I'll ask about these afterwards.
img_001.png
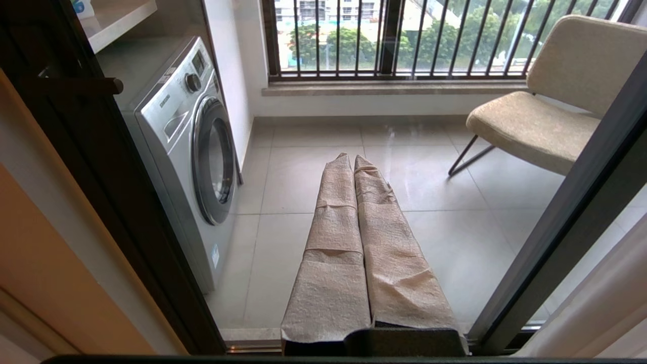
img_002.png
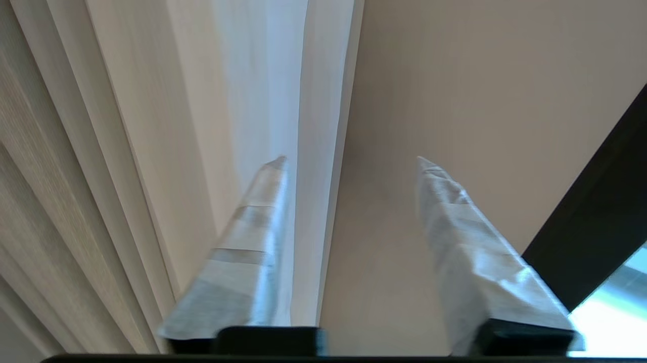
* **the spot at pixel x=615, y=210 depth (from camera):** 1 ft.
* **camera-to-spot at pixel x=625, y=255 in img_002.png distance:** 1 ft.
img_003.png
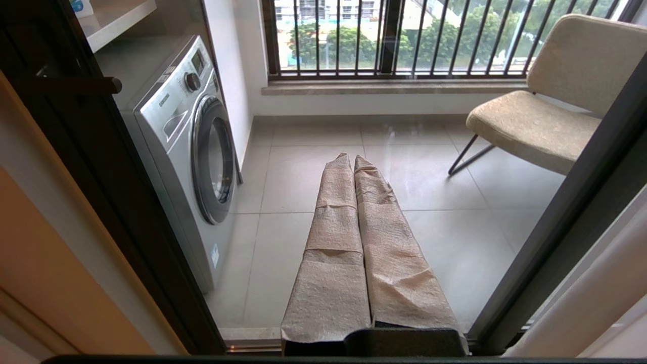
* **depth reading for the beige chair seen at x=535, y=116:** 5 ft.
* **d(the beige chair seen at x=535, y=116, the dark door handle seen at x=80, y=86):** 6 ft.
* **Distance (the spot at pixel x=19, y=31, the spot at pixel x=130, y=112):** 1 ft.
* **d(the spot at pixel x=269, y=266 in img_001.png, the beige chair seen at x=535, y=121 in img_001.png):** 4 ft.
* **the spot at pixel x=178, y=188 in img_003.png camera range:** 3 ft.
